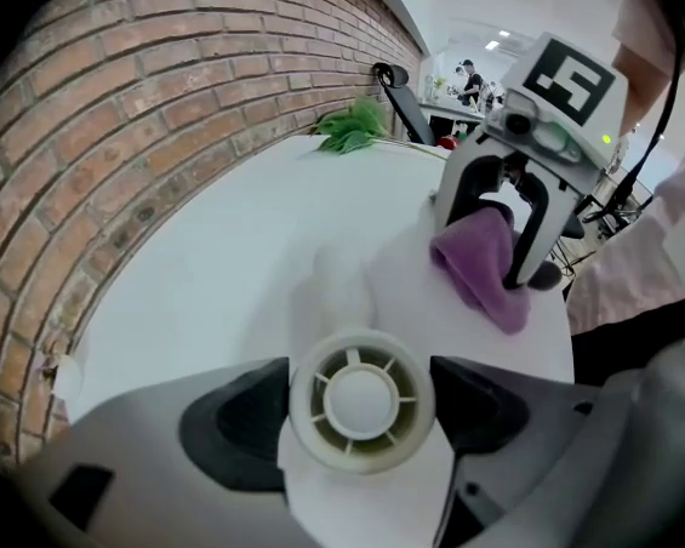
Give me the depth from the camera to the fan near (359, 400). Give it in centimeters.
7.9 cm

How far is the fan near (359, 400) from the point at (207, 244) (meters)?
0.250 m

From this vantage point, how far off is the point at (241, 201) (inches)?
10.3 in

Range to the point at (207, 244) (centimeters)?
21.3 cm

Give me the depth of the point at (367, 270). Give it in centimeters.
16.4 cm

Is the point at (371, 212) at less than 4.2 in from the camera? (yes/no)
no

